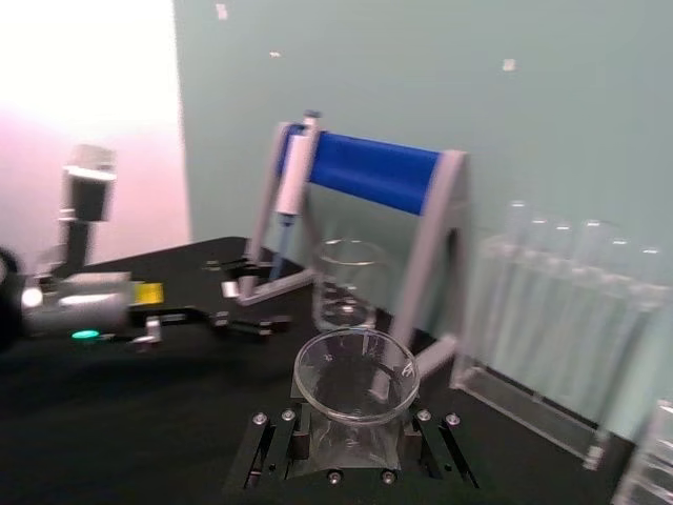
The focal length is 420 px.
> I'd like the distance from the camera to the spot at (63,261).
about 32.7 centimetres
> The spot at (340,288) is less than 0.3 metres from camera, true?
no
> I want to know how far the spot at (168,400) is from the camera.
about 44.8 centimetres
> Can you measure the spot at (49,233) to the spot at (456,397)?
about 93.6 centimetres
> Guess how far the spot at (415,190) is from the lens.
about 44.4 centimetres
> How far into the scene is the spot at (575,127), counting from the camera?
about 40.7 centimetres
